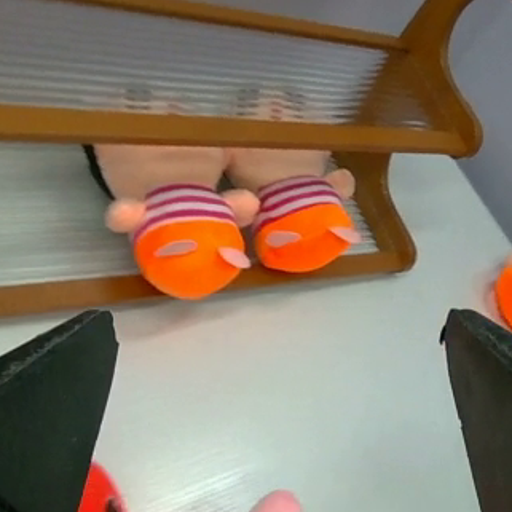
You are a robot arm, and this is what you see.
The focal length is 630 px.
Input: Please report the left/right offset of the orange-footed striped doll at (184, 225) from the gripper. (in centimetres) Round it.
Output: 8 centimetres left.
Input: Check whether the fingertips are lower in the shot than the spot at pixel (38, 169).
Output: Yes.
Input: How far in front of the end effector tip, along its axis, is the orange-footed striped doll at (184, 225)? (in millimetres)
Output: 216 millimetres from the fingertips.
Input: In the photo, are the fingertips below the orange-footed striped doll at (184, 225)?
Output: Yes.
